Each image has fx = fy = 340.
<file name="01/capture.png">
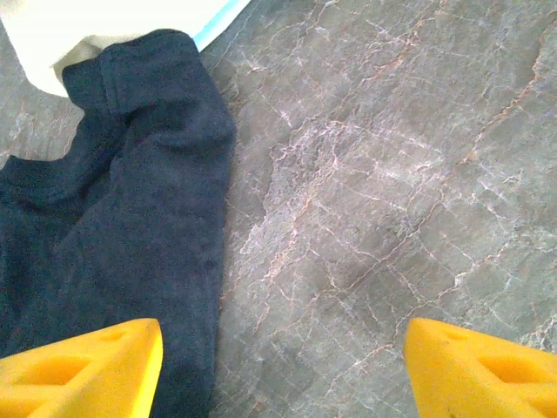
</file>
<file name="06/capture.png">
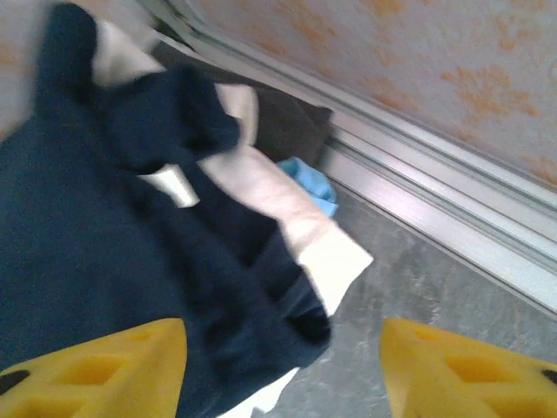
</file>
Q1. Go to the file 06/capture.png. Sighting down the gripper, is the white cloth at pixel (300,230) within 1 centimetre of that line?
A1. Nope.

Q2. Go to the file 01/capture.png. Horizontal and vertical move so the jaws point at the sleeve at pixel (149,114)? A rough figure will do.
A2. Left: 8 centimetres, up: 3 centimetres.

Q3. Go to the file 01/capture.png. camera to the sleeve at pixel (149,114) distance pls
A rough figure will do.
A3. Roughly 20 centimetres.

